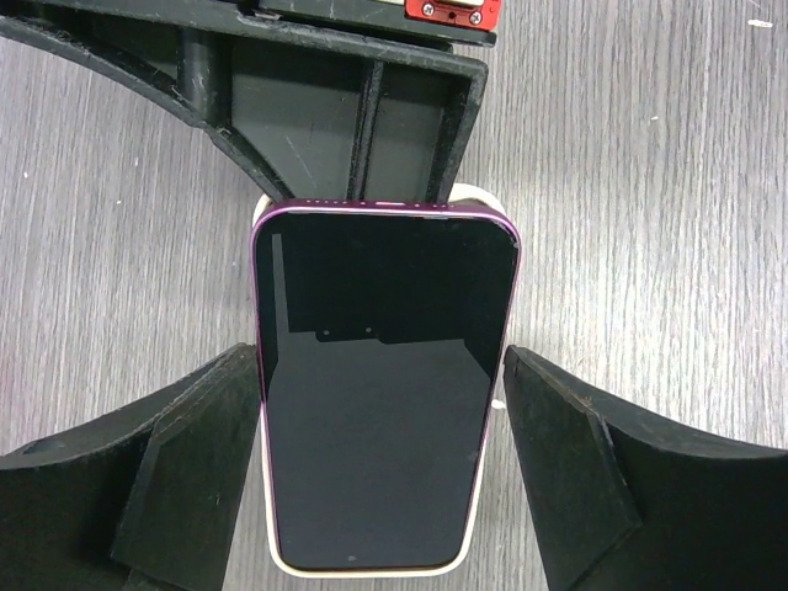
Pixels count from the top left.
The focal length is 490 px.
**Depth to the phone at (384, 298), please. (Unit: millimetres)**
128 millimeters

